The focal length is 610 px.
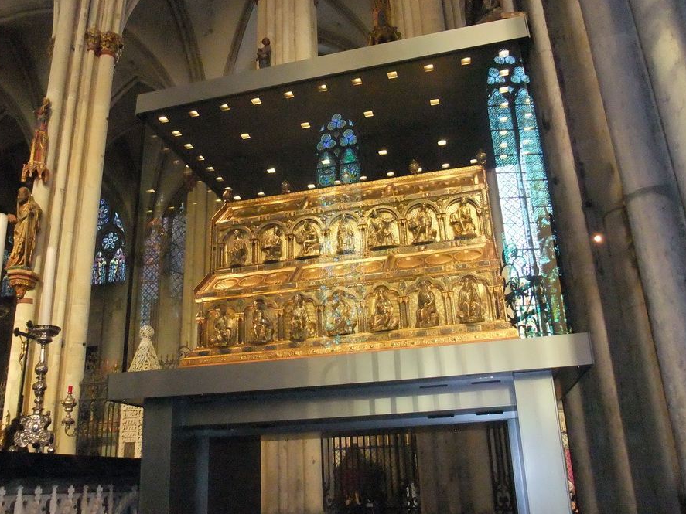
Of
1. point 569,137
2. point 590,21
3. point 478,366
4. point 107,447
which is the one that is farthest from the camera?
point 107,447

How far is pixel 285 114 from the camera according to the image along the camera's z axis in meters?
3.42

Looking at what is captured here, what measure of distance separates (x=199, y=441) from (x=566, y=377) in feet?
5.58

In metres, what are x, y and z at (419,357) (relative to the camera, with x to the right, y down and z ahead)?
(0.30, 0.39, 2.37)

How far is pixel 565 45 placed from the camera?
337cm

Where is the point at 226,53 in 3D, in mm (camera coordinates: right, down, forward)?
(-2855, -5001, 14790)

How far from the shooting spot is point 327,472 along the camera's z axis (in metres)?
7.98

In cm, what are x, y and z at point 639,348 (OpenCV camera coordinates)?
(127, 39, 263)

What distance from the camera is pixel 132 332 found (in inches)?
132

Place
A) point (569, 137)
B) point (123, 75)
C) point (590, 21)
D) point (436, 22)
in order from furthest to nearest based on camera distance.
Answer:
point (123, 75) > point (436, 22) > point (569, 137) > point (590, 21)

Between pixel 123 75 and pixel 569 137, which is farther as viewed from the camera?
pixel 123 75

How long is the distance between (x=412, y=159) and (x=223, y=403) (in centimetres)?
167

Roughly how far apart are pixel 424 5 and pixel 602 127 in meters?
5.98

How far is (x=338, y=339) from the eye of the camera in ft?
9.38

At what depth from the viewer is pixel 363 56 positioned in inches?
127

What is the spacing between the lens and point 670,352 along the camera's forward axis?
2178 mm

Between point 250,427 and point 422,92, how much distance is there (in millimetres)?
1971

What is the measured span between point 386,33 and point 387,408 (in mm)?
2732

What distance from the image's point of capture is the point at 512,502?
18.9 feet

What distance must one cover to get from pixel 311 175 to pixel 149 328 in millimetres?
1317

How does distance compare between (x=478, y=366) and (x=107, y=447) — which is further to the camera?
(x=107, y=447)

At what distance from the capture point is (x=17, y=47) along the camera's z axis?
15816mm

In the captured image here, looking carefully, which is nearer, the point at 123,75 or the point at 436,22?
the point at 436,22
